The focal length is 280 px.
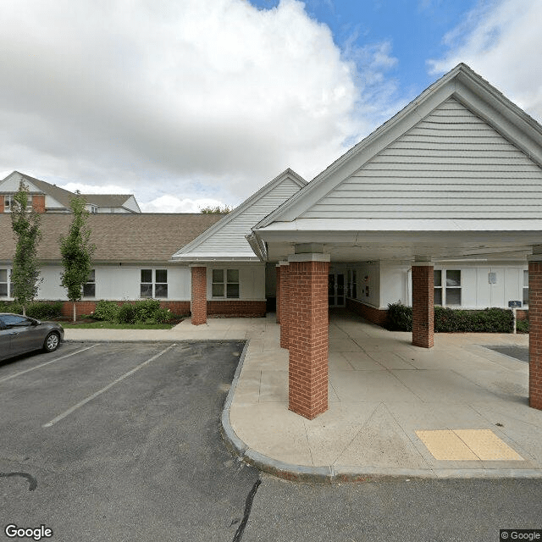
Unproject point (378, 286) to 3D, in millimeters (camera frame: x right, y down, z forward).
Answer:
(5290, 768, 13820)

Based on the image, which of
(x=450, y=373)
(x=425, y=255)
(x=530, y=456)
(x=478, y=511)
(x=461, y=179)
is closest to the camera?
(x=478, y=511)

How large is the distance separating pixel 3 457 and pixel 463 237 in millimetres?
8188

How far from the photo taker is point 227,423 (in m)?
5.04

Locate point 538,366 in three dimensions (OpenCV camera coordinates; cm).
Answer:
(519, 185, 548)

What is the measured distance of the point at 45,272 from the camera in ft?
55.1

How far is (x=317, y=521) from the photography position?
124 inches

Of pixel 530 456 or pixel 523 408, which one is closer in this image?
pixel 530 456

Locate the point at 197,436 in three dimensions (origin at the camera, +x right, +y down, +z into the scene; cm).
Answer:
(-126, 285, 486)

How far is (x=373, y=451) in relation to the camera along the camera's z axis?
421 centimetres

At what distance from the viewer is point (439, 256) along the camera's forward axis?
30.8 feet

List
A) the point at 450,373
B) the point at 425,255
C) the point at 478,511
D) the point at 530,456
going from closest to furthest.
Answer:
the point at 478,511
the point at 530,456
the point at 450,373
the point at 425,255

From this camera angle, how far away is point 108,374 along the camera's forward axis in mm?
7844

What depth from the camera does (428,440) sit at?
4.54 metres

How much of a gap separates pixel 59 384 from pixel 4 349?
2792mm

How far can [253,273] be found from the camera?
1647 centimetres

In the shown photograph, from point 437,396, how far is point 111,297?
16.9 m

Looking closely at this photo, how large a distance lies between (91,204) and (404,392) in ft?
156

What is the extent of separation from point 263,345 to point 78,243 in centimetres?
1143

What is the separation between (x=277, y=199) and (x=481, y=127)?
10.7 meters

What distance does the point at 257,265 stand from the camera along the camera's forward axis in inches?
643

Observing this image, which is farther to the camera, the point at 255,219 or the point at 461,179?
the point at 255,219

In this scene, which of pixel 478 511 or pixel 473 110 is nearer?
pixel 478 511
